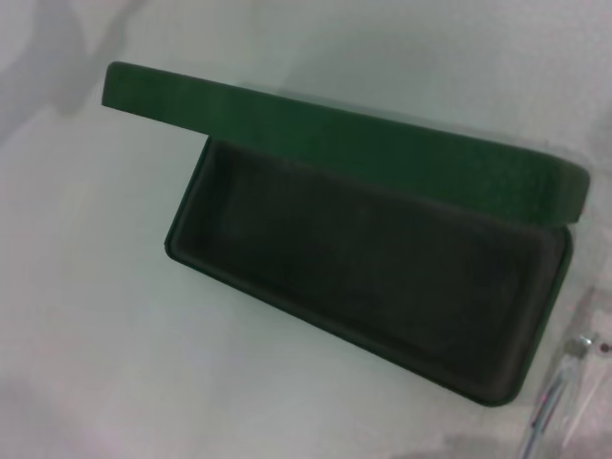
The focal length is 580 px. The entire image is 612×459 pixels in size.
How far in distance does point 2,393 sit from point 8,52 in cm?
22.0

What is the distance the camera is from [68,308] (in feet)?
1.01

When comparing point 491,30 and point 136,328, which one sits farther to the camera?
point 136,328

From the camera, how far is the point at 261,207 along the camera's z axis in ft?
0.83

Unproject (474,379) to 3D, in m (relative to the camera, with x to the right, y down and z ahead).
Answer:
(0.055, 0.050, 0.199)

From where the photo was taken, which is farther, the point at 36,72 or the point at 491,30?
the point at 36,72

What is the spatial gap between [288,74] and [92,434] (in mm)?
195

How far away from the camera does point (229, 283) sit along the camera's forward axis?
250 mm

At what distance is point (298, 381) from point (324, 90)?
12.6 centimetres

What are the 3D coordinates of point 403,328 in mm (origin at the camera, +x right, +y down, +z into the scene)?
(33, 36, 213)

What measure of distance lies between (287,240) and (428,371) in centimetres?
7.9

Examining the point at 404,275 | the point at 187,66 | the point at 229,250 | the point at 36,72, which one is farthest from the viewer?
the point at 36,72

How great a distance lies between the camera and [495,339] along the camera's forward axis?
0.20m

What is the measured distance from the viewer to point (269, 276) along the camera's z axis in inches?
9.57

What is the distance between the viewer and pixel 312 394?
23.0 cm

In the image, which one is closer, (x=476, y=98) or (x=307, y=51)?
(x=476, y=98)

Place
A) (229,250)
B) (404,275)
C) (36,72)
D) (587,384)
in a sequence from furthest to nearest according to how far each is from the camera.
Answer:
(36,72) → (229,250) → (404,275) → (587,384)

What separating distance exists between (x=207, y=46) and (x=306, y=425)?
193 millimetres

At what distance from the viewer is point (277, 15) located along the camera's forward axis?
28.1 centimetres

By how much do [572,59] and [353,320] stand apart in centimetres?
12.4

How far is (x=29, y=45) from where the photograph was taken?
37.6 cm

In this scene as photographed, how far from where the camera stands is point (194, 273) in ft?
0.89

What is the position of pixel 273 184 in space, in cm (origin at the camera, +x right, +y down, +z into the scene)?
(-1.7, -2.1, 25.3)
